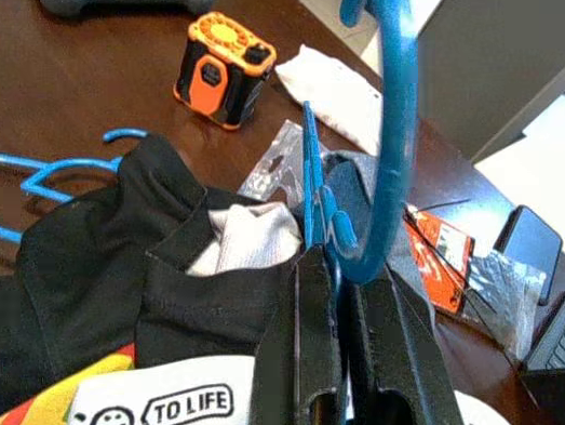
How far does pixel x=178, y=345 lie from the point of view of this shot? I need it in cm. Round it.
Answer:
20 cm, roughly.
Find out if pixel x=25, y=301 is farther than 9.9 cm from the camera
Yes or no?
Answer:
yes
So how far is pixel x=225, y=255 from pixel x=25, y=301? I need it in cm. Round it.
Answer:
roughly 10 cm
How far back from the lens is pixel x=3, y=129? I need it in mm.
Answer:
353 mm from the camera.
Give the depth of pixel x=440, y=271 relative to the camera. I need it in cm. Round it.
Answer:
The camera is 45 cm from pixel x=440, y=271.
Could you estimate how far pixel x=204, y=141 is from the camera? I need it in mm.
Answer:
Close to 440 mm.
